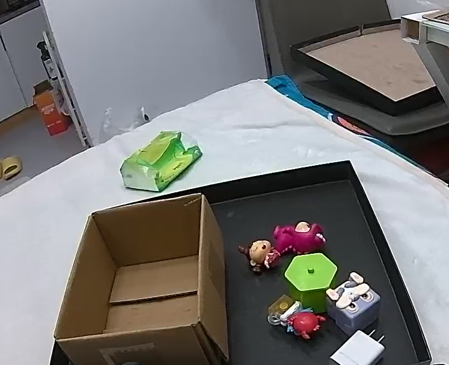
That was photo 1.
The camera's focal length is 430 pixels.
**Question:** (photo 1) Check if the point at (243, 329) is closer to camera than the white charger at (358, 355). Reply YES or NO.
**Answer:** NO.

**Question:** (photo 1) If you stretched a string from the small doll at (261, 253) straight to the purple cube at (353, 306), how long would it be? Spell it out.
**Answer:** One hundred thirty-five millimetres.

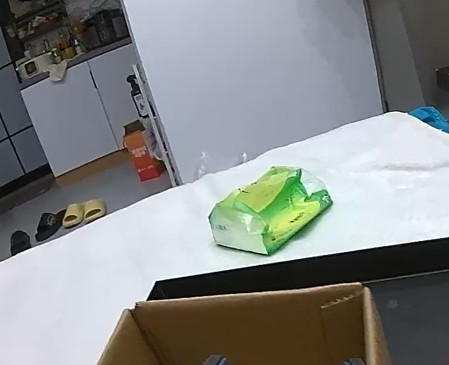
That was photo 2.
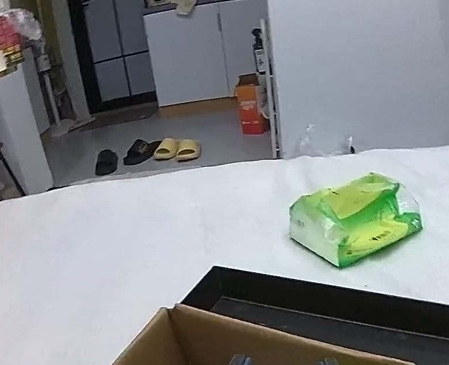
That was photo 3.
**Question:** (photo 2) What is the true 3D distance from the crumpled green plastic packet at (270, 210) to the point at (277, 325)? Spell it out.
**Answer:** Two hundred sixty-two millimetres.

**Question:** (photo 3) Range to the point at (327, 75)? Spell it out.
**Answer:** One thousand four hundred forty-three millimetres.

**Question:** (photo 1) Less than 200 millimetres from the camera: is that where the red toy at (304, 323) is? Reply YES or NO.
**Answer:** NO.

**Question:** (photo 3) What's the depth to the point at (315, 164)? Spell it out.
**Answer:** Six hundred thirty-eight millimetres.

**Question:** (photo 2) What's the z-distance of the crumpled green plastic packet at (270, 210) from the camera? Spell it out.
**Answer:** Four hundred eighty-seven millimetres.

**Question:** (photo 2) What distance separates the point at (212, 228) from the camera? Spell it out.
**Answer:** Four hundred ninety-eight millimetres.

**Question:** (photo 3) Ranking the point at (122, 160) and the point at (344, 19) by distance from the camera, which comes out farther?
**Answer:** The point at (122, 160).

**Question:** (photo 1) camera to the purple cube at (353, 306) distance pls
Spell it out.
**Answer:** Three hundred ninety-two millimetres.

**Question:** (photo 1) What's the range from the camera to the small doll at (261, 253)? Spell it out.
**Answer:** Four hundred ninety-three millimetres.

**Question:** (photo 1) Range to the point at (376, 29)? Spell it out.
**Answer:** One thousand sixty-eight millimetres.

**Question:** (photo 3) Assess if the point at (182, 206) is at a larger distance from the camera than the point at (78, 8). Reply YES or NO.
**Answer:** NO.

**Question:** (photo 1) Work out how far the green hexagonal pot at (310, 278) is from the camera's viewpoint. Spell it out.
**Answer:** Four hundred twenty-one millimetres.

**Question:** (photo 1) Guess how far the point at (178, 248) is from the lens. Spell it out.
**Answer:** Five hundred twenty-one millimetres.

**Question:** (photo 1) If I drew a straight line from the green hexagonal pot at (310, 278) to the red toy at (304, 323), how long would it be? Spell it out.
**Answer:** Forty-six millimetres.

